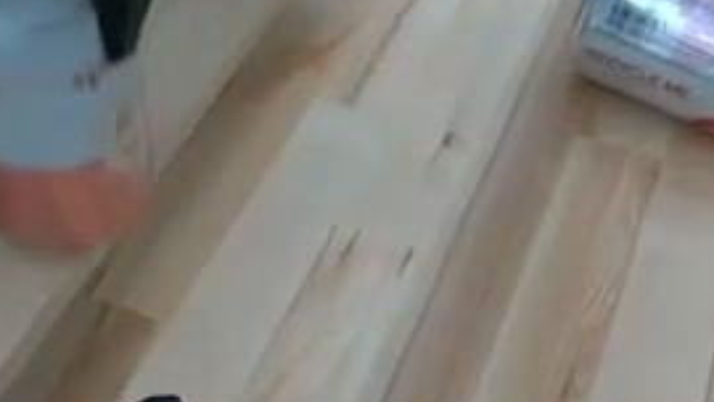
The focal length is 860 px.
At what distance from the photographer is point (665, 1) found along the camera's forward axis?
40.5 cm

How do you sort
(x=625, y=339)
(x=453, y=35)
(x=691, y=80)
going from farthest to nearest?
(x=453, y=35) → (x=691, y=80) → (x=625, y=339)

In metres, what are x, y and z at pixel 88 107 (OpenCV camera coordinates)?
(-0.083, -0.028, 0.270)

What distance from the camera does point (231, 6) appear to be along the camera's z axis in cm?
42.0

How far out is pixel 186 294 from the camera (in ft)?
1.215

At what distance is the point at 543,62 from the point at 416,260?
0.148 meters

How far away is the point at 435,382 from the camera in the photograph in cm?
34.6

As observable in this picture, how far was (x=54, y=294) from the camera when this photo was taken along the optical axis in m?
0.319

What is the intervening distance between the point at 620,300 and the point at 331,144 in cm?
15.6

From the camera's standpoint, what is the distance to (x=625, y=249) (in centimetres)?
38.8

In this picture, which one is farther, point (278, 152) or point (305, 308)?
point (278, 152)

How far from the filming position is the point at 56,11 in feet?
0.775

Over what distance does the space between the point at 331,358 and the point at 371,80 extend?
16.3cm

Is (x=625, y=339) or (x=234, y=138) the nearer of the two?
(x=625, y=339)

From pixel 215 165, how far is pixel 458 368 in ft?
0.505

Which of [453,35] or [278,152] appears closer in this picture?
[278,152]

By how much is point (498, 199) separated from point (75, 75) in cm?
21.5

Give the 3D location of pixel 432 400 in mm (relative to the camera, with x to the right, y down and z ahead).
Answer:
(31, 81, 341)

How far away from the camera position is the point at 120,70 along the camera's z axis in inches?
10.65

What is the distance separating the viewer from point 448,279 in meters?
0.377

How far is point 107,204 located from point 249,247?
0.284ft

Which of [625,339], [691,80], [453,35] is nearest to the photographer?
[625,339]

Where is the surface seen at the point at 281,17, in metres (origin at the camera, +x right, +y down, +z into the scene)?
(-0.041, -0.100, 0.483)
